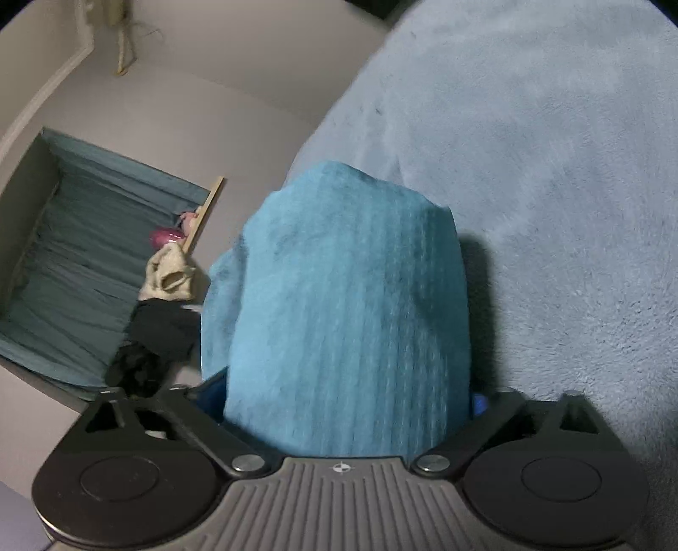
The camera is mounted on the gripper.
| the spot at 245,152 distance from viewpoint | 7.0 ft |
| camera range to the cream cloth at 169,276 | 5.1 ft |
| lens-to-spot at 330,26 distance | 4.6 ft |
